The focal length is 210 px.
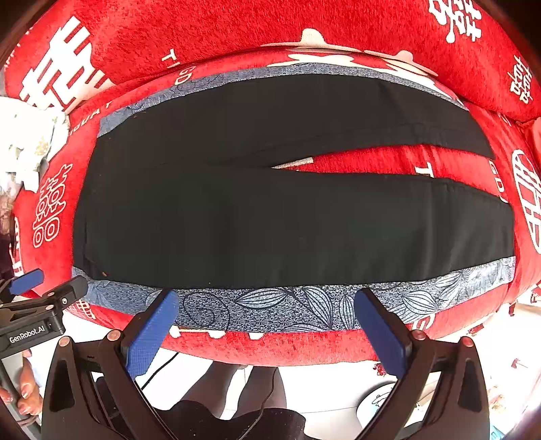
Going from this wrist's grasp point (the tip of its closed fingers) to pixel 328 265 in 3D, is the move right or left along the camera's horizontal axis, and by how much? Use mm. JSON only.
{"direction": "right", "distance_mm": 49}

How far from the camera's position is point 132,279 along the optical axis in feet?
0.640

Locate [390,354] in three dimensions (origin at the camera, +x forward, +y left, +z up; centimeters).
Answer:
(7.0, -5.6, -5.6)

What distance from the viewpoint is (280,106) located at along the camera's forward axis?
19.8cm

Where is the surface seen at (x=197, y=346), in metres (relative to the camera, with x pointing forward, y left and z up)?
(0.189, 0.075, -0.123)

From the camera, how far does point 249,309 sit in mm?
174

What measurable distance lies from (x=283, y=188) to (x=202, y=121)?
0.425 feet

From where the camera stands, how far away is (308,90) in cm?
19.9

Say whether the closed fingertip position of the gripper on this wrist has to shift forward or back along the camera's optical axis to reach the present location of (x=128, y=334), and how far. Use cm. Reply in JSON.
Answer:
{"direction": "back", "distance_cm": 5.8}

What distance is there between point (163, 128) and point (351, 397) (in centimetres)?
112.0

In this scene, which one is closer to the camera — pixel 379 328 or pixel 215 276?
pixel 379 328

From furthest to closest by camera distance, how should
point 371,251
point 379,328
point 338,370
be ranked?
point 338,370 → point 371,251 → point 379,328

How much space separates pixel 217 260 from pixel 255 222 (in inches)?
1.87

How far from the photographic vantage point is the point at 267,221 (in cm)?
17.6

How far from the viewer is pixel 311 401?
26.60 inches

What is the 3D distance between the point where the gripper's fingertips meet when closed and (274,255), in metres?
0.046

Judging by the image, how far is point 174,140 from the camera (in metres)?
0.213

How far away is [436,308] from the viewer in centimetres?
14.8

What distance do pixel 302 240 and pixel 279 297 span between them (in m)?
0.052

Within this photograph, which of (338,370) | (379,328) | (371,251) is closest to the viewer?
(379,328)

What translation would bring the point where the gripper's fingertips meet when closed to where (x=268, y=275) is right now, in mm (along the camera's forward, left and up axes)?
(43, 0, -1)

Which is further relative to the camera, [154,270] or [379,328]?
[154,270]

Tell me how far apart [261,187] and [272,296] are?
9.5 cm

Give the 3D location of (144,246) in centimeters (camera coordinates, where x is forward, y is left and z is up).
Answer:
(19.2, 13.0, -1.6)

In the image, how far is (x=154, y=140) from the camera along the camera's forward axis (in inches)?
8.63

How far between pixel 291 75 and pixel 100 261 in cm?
33.8
